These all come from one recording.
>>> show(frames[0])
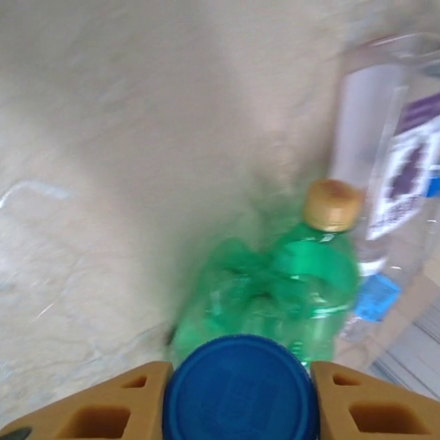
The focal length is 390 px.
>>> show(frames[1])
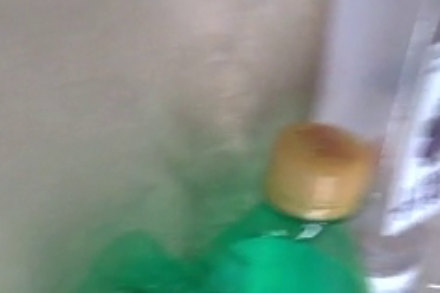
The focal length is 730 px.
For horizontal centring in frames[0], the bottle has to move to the left.
